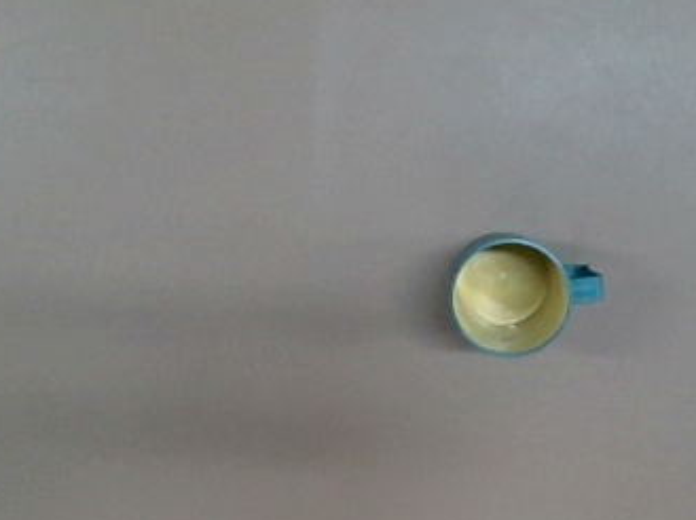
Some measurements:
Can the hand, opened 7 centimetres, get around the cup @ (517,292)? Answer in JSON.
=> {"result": false}
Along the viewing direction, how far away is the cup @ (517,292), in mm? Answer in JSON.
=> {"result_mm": 643}
